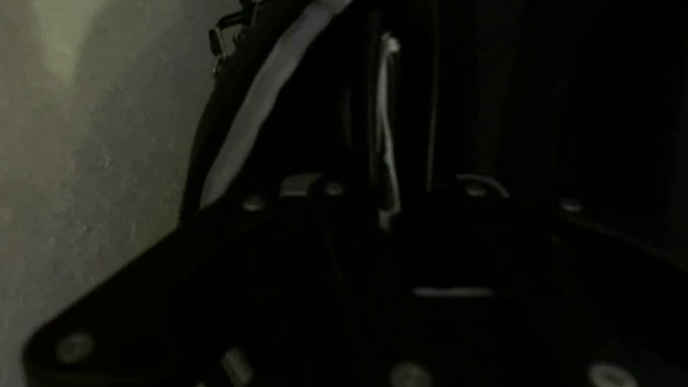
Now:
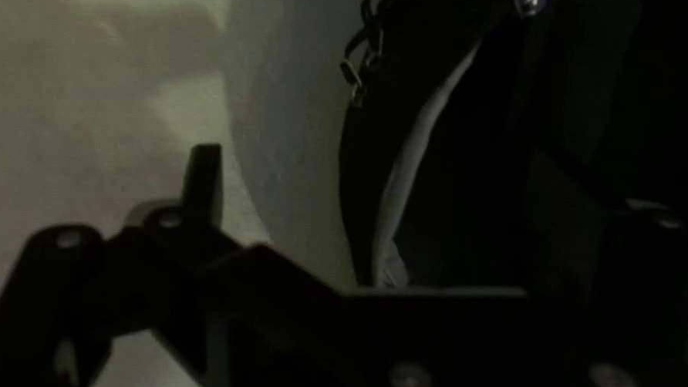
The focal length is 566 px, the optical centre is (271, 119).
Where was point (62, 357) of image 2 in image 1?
on the gripper
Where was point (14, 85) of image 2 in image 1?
out of view
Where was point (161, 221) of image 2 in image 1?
on the gripper
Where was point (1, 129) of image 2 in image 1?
out of view
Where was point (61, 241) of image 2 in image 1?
on the gripper
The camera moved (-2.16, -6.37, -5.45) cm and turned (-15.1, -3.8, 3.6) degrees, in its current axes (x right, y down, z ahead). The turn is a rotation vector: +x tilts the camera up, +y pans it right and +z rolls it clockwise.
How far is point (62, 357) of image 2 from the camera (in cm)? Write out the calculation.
Same point in image 1: it moves with the camera, so can't triangulate
Depth by eye: about 8.1 cm
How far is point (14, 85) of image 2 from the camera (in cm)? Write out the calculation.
Same point in image 1: out of view, so can't triangulate
Depth by eye: about 25.3 cm
